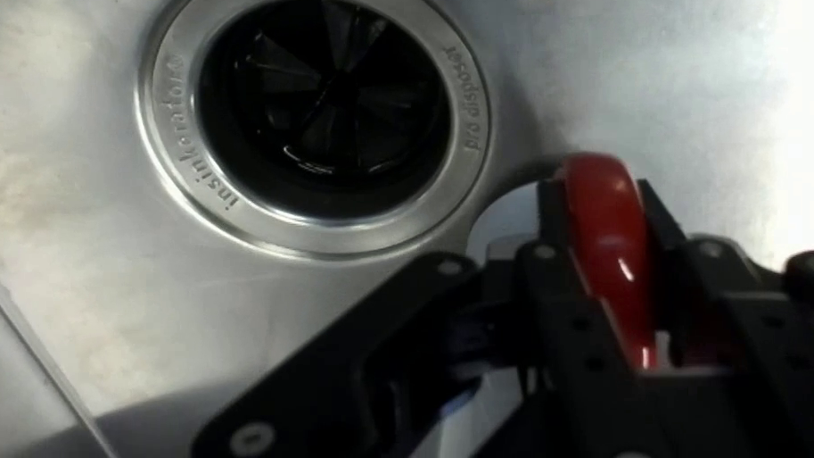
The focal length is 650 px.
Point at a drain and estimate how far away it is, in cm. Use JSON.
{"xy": [314, 95], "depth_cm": 24.8}
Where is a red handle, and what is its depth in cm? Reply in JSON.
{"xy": [606, 213], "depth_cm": 13.9}
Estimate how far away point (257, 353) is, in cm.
27.6
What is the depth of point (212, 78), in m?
0.23
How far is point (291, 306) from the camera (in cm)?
26.4
